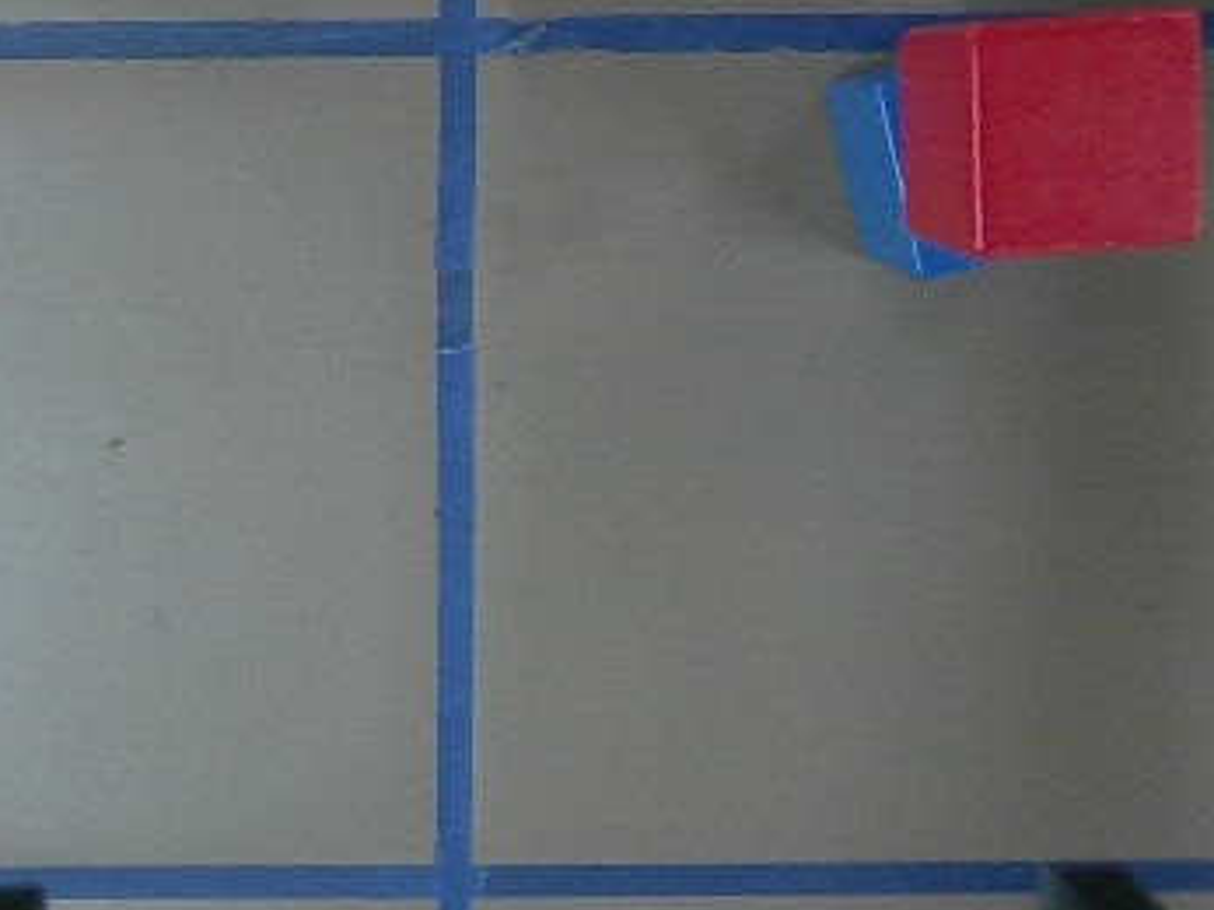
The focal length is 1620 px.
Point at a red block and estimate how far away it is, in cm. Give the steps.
Location: (1054, 124)
Endpoints: (906, 146), (1199, 126)
Size in pixels = √((1199 - 906)² + (146 - 126)²) = 294 px
Physical size ≈ 6.2 cm
Distance = focal length · physical size / size in pixels = 1620 · 6.2 / 294 = 34.2 cm
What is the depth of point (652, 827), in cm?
46.4
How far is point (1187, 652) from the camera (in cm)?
45.6
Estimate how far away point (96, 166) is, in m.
0.43
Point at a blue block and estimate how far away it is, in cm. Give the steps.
Location: (862, 99)
Endpoints: (844, 79), (932, 277)
Size in pixels = √((932 - 844)² + (277 - 79)²) = 217 px
Physical size ≈ 5.6 cm
Distance = focal length · physical size / size in pixels = 1620 · 5.6 / 217 = 41.8 cm
